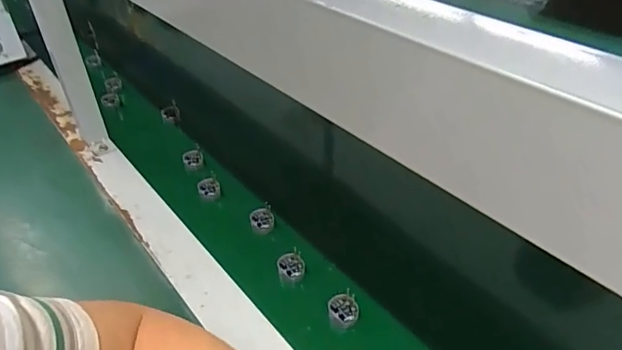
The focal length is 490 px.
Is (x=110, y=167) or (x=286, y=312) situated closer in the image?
(x=286, y=312)

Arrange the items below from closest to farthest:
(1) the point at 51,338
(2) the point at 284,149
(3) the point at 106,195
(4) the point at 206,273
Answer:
(1) the point at 51,338 → (4) the point at 206,273 → (3) the point at 106,195 → (2) the point at 284,149

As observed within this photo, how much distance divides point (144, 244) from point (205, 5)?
0.292 m

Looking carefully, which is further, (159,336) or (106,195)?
(106,195)

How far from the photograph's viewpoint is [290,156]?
1674 mm

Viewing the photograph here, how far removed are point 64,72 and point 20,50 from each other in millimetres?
332

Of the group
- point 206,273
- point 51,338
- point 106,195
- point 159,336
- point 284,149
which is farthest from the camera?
point 284,149

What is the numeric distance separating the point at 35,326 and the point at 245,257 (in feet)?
0.989

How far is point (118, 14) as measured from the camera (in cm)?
184.0

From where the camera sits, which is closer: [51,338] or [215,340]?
[51,338]

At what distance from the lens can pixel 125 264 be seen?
1.700 ft

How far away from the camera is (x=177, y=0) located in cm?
35.9

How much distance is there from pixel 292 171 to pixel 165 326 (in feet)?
4.509

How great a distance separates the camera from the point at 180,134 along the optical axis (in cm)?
73.4

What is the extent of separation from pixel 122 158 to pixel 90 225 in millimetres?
115

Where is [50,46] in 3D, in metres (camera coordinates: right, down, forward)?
(-0.321, -0.158, 0.608)

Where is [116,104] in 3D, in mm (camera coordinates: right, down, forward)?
(-311, -113, 789)

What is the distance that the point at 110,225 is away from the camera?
22.10 inches

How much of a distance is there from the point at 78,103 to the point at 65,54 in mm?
75

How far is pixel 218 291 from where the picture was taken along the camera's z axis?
1.555ft

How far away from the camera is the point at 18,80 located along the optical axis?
87.9 cm

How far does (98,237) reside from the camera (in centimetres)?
55.9

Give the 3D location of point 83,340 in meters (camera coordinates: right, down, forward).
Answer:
(-0.143, 0.104, 0.309)
